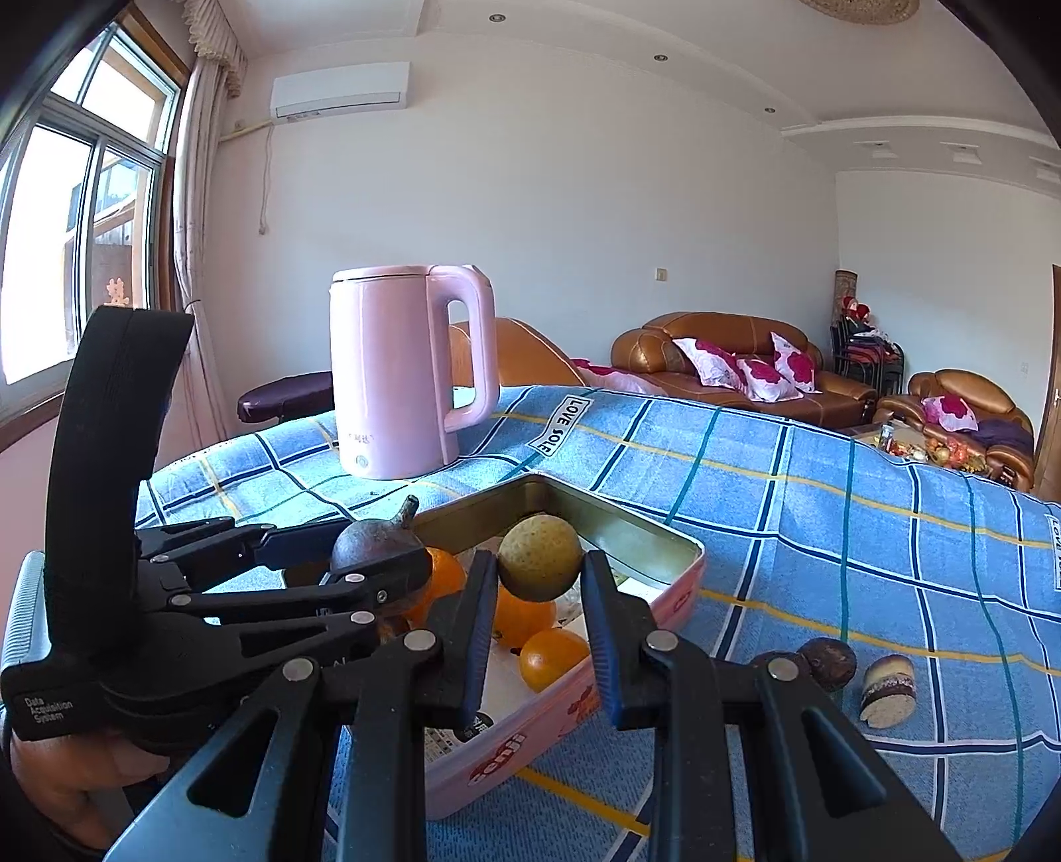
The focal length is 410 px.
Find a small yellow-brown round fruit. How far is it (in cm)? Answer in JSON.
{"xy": [539, 555], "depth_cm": 11.5}
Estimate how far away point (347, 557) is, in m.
0.16
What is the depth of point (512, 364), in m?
1.18
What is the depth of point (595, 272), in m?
2.36
